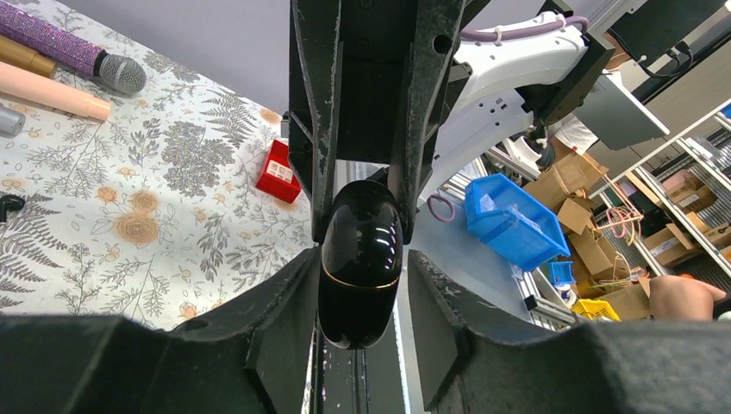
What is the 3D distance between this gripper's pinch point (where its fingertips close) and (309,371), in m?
0.335

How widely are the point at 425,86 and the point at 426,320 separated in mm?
89

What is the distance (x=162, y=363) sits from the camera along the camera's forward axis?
0.040m

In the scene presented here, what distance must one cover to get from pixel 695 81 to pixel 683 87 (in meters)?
0.098

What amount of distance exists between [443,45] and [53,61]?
0.593 meters

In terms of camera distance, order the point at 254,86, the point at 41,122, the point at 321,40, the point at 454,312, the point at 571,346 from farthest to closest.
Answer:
the point at 254,86 > the point at 41,122 > the point at 321,40 > the point at 454,312 > the point at 571,346

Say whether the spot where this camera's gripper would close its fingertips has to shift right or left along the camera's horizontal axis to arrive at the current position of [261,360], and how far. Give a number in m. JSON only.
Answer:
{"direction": "left", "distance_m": 0.016}

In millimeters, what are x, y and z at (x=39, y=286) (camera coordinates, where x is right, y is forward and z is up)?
(-303, 338, -70)

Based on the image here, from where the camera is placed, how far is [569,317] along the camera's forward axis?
861mm

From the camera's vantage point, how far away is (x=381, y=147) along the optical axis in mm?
193

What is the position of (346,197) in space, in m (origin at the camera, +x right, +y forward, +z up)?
(-0.007, 0.118, 0.004)

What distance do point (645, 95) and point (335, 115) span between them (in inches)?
165.83

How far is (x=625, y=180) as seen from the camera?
3911 millimetres

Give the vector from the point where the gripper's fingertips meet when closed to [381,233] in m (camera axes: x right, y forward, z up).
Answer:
(0.006, -0.045, 0.012)

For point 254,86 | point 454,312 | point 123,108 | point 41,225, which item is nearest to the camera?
point 454,312

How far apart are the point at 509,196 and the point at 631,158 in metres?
3.854

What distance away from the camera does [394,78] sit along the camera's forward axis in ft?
0.580

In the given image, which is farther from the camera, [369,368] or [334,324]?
[369,368]

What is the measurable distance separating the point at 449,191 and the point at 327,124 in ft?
2.841

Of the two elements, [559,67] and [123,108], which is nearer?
[559,67]

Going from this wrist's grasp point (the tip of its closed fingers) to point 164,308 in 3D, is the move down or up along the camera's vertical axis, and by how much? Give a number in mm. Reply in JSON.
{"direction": "down", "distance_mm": 84}

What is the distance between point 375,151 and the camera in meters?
0.194

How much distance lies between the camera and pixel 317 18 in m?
0.142

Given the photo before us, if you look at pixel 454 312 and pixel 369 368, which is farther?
pixel 369 368

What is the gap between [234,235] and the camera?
49.9cm

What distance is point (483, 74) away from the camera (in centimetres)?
32.9

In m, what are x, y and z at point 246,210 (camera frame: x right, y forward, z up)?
(-0.176, 0.539, 0.001)
